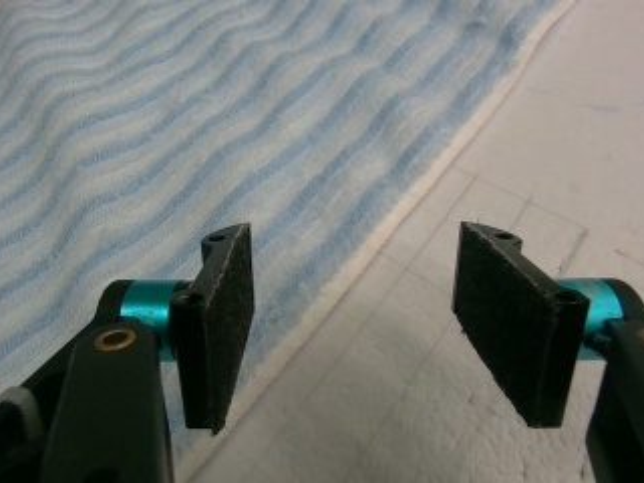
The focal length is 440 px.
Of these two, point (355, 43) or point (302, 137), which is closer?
point (302, 137)

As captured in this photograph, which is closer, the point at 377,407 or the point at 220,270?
the point at 220,270

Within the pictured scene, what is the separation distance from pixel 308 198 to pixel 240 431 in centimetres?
7.9

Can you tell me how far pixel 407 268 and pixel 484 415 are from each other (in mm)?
46

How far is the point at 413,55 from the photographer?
201mm

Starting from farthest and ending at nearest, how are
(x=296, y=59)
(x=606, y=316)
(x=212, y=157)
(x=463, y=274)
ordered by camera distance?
(x=296, y=59) > (x=212, y=157) > (x=463, y=274) > (x=606, y=316)

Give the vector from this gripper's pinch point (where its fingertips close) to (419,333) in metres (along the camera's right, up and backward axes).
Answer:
(0.022, -0.020, -0.014)

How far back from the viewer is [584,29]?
209 mm

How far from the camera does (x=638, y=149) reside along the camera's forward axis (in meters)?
0.164

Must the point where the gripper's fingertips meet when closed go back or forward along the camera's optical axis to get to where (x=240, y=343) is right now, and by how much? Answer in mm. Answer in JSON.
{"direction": "back", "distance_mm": 23}

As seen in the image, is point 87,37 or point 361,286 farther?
point 87,37

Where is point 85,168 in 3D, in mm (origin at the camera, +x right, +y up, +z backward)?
(-91, 28, -165)

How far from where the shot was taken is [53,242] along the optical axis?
0.147m

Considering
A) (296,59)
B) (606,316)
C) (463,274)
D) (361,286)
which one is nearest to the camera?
(606,316)

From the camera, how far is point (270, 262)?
5.51 inches

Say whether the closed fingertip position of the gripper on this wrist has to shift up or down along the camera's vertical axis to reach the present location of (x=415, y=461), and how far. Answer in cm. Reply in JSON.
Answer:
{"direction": "down", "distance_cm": 4.7}

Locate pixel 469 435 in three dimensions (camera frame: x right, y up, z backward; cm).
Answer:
(3.7, -4.9, -11.0)

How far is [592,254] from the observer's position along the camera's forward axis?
0.457 ft

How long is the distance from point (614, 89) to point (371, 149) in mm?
108

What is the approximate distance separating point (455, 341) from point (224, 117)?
0.123 meters

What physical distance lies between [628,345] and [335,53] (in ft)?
0.581

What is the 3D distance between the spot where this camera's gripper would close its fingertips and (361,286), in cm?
2.5

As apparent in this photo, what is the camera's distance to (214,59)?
0.656ft

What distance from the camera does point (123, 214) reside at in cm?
15.3

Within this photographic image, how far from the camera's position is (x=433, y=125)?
0.574 feet

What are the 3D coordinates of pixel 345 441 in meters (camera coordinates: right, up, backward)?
(0.006, -0.050, -0.110)

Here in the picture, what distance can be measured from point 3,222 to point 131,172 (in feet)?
0.157
